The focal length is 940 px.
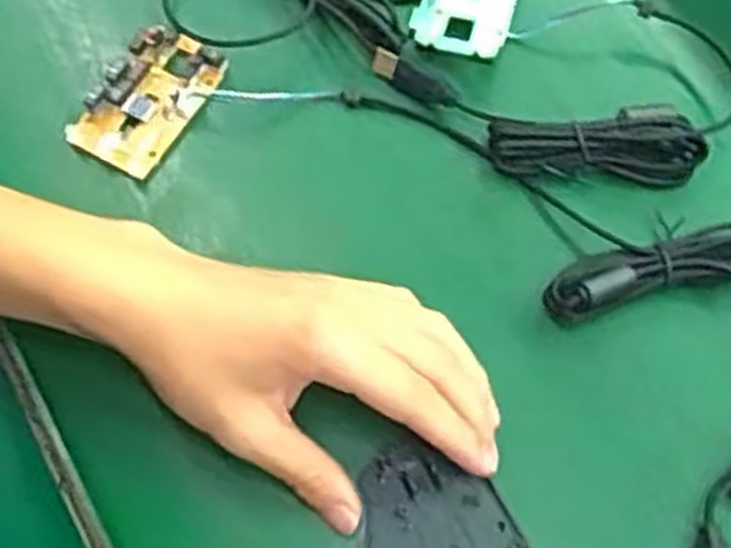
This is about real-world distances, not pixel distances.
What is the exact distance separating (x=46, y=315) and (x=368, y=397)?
13.4cm

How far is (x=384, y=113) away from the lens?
47.3 cm

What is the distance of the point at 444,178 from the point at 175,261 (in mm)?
138

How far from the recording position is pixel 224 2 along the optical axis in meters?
0.515

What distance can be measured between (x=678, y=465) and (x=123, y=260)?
0.809 feet

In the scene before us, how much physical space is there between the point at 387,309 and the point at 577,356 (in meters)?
0.097

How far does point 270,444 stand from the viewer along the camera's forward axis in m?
0.367

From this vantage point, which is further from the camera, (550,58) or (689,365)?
(550,58)

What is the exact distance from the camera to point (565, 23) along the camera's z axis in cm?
48.5

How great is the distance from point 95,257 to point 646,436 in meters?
0.242

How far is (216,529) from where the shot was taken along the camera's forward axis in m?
0.392

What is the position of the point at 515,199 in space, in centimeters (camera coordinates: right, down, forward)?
(7.1, -3.5, 44.8)

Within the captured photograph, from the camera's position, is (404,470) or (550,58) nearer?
(404,470)

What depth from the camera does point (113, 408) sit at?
0.409 m

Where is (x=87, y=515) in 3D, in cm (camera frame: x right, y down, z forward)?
(-11.6, 10.1, 39.4)

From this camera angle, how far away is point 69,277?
369 millimetres

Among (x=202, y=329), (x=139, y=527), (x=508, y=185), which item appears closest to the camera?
(x=202, y=329)

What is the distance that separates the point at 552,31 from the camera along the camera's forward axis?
487 millimetres

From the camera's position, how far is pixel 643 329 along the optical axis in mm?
421

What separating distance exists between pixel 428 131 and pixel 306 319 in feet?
0.497

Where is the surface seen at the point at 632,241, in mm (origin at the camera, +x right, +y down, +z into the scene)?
(123, -15, 430)

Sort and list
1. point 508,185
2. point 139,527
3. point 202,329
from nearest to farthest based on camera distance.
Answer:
point 202,329 → point 139,527 → point 508,185
